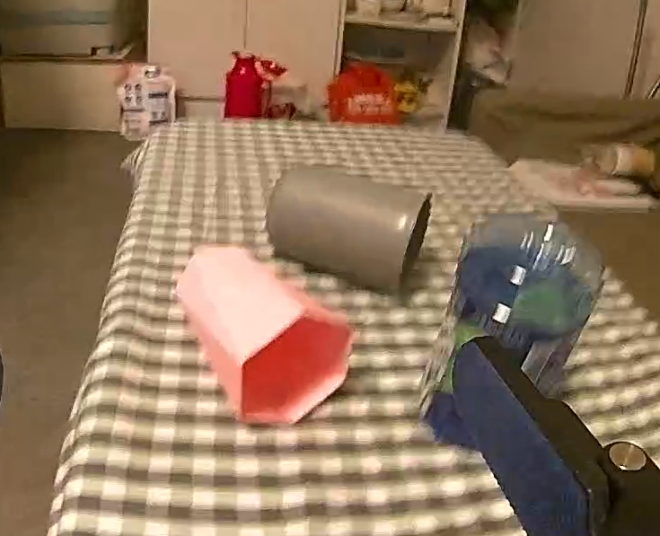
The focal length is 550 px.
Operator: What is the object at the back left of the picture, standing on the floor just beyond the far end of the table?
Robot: It is a mostly white pouch or bag with printing on it.
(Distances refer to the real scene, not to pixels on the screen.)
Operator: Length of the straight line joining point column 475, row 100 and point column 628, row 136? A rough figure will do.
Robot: 414 mm
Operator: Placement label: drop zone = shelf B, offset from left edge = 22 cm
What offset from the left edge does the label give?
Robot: 22 cm
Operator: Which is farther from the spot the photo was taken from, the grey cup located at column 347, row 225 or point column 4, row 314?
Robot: Point column 4, row 314
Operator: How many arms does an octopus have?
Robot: An octopus has eight arms.
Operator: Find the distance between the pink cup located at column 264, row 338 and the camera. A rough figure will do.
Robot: 242 mm
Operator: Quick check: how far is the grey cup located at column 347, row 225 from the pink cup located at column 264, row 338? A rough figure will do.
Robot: 132 mm
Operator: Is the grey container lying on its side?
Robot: Yes, the grey container is lying on its side.
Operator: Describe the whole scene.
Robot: A table covered with a checked cloth fills most of the view, with a pink faceted container and a grey cylindrical one lying on their sides and a clear container by the gripper. Behind it are pale cabinets, an open shelf and several items, including red and orange ones. The floor is visible on the left.
